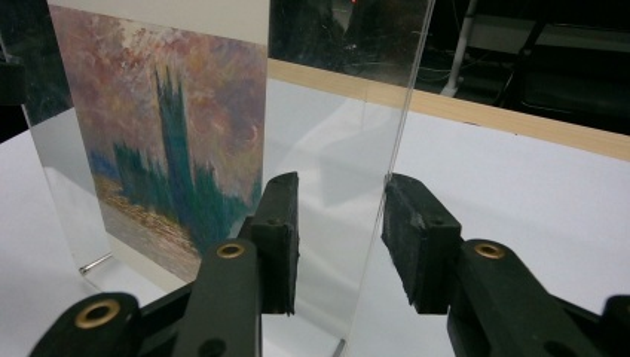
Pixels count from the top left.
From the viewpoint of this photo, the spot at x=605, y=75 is 36.0 in away.
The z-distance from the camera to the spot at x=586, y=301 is 10.0 in.
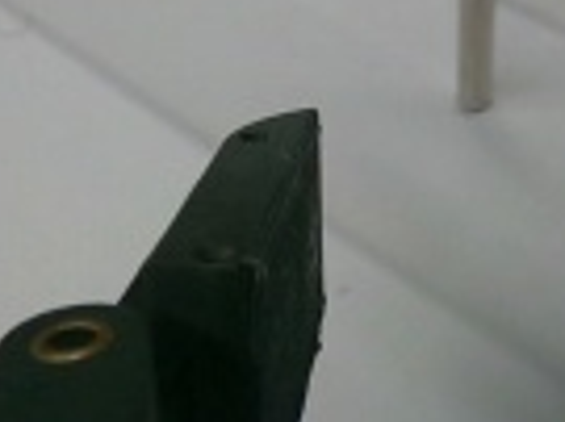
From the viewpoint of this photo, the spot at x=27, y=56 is 7.7 in away.
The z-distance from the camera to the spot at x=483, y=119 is 6.2 in.
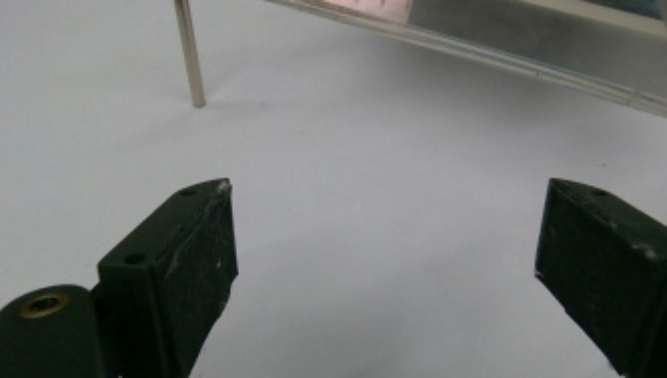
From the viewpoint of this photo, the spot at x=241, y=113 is 8.4 in away.
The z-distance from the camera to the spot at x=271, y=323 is 5.7 in.
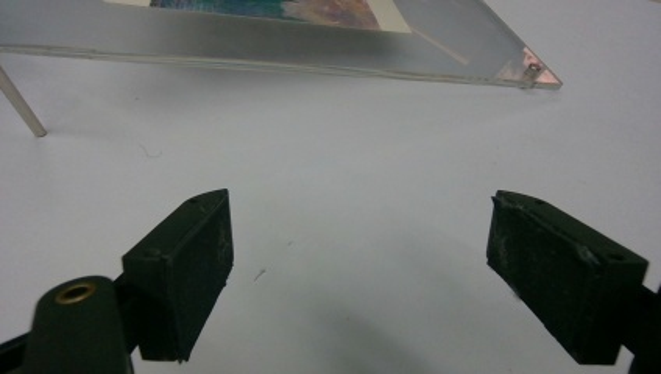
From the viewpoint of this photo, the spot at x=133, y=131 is 7.9 in away.
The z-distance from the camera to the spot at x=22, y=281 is 5.7 in.
